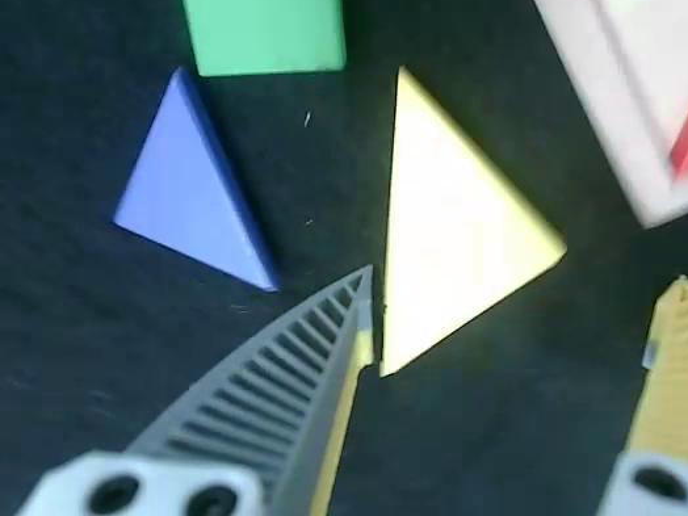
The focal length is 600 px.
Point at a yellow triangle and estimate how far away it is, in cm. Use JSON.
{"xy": [468, 240], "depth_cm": 16.9}
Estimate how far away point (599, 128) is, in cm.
15.5
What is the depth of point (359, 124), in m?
0.16
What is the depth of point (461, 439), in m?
0.21
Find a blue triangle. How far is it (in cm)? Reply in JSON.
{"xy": [181, 201], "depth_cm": 15.7}
